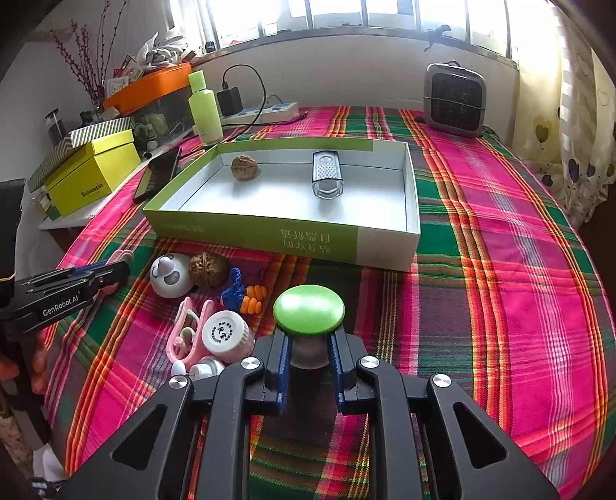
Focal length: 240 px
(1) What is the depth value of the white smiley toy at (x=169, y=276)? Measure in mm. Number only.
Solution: 152
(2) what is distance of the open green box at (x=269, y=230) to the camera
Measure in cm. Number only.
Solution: 15.8
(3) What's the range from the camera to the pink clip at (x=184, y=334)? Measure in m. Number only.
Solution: 0.125
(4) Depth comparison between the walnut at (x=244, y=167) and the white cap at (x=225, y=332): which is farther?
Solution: walnut
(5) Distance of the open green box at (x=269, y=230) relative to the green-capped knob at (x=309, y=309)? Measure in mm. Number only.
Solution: 71
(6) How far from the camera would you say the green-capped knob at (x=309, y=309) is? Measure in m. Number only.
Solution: 0.107
